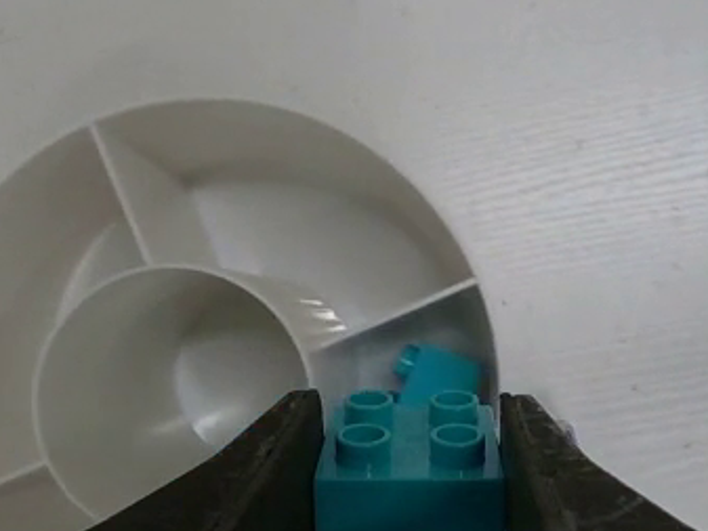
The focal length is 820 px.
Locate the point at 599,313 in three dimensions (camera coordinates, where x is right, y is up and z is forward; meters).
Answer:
(0.088, -0.017, 0.288)

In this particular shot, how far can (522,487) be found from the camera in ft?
0.336

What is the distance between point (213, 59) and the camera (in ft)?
1.012

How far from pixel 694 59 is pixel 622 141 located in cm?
4.0

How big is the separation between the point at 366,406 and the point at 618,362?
17.3 cm

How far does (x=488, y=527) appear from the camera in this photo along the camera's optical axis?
0.416 feet

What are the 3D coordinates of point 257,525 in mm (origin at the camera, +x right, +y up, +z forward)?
(-11, -30, 95)

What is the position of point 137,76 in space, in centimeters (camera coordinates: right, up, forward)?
(-7.7, 6.8, 31.1)

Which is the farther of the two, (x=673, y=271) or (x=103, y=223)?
(x=673, y=271)

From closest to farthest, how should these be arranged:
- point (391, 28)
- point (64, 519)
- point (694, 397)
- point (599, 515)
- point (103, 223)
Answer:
1. point (599, 515)
2. point (64, 519)
3. point (103, 223)
4. point (694, 397)
5. point (391, 28)

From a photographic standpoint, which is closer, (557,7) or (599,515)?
(599,515)

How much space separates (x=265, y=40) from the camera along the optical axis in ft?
1.007

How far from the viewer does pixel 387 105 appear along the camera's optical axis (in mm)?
301

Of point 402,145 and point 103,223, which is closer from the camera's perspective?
point 103,223

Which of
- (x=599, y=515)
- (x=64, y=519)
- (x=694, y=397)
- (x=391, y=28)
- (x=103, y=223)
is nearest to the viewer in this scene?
(x=599, y=515)

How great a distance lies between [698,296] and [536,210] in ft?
0.217

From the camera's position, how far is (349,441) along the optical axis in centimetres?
13.3

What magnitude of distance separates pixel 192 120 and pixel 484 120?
11.7 cm

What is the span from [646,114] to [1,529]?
0.241 meters

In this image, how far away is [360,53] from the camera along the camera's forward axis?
0.303 metres

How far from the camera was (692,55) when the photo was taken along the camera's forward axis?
0.290m

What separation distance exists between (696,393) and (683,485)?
0.111 ft

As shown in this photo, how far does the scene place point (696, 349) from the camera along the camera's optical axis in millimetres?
283
